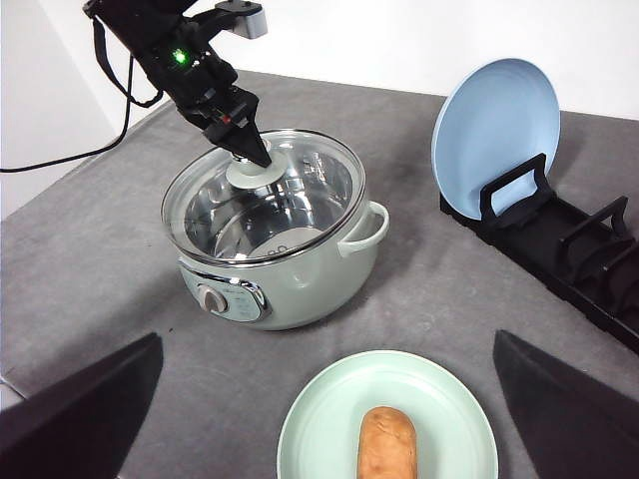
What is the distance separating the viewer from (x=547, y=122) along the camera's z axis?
0.598 meters

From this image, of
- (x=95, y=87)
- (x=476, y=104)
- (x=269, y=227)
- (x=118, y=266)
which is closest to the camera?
(x=476, y=104)

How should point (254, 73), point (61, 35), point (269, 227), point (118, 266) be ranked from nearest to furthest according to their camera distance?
1. point (269, 227)
2. point (118, 266)
3. point (254, 73)
4. point (61, 35)

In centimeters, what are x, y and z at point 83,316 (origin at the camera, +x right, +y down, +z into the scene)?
(-34.0, 10.9, 63.1)

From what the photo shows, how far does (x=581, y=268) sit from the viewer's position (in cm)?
51.8

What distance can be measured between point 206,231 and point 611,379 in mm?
481

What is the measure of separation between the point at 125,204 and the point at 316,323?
453 millimetres

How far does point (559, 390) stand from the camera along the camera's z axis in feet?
0.285

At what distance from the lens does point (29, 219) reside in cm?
82.0

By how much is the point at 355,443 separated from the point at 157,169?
25.20 inches

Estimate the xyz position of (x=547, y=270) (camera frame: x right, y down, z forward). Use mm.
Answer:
(253, 38, 522)

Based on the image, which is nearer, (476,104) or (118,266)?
(476,104)

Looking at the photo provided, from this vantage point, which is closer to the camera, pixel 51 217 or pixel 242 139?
pixel 242 139

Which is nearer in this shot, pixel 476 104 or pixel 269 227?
pixel 476 104

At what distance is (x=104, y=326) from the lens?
61.1cm

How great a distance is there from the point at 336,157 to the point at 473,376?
0.986 ft

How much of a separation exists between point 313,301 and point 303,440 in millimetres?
140

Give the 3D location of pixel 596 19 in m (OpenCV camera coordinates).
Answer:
(0.387, -0.316, 0.651)

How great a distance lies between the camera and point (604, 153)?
67.2 cm

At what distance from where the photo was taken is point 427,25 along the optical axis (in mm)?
794

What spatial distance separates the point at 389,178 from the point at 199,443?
46.1 centimetres

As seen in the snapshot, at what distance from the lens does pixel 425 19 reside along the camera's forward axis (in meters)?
0.788

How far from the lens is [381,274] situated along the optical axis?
0.589 meters
